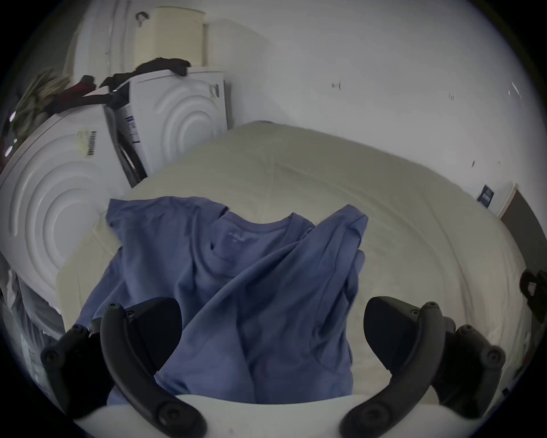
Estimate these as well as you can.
distance from camera to the surface at (160,263) - 20.2 centimeters.
distance camera to the surface at (244,308) - 15.9 centimeters.
the surface at (414,228) distance to camera - 23.5 centimeters.
the surface at (305,154) camera depth - 43.8 centimeters.
estimated 3D distance, the surface at (244,308) to the surface at (305,154) - 41.8 centimeters.
the surface at (215,219) camera range - 26.1 centimeters.
shallower of the surface at (323,316) and the surface at (366,206) - The surface at (323,316).
